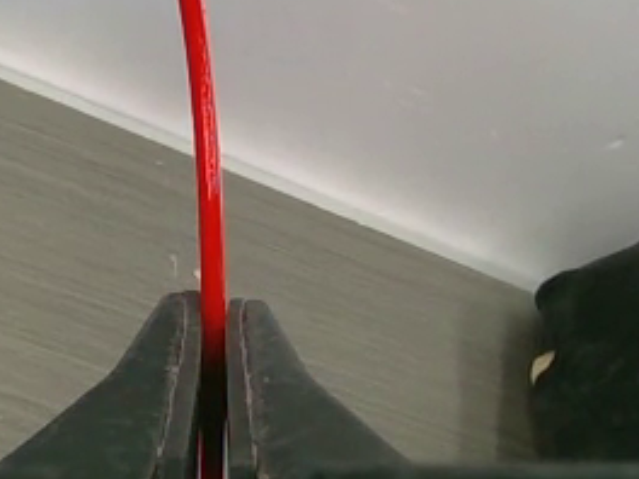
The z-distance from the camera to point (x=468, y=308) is 67.5 cm.
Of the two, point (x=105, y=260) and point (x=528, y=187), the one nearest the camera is point (x=105, y=260).
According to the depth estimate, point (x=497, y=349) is 65.7 cm from the camera.
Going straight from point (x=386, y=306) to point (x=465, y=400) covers 7.9 cm.
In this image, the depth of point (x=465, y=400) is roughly 60.9 cm.
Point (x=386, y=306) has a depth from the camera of 63.9 cm.
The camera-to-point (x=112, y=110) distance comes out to 65.3 cm.
